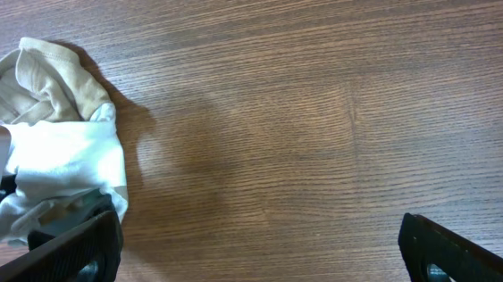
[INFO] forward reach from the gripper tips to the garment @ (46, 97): 0.152 m
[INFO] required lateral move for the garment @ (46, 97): left
